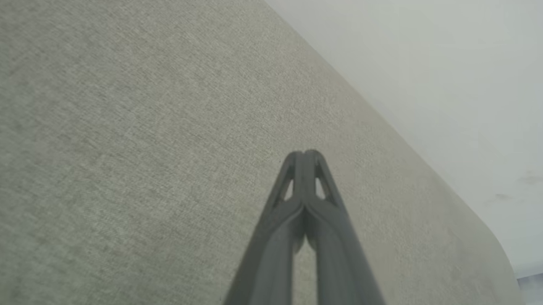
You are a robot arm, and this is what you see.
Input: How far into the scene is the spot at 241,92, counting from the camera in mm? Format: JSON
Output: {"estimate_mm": 255}
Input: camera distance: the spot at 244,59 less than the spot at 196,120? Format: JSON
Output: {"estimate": false}
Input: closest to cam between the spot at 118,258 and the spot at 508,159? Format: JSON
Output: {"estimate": "spot at 118,258"}
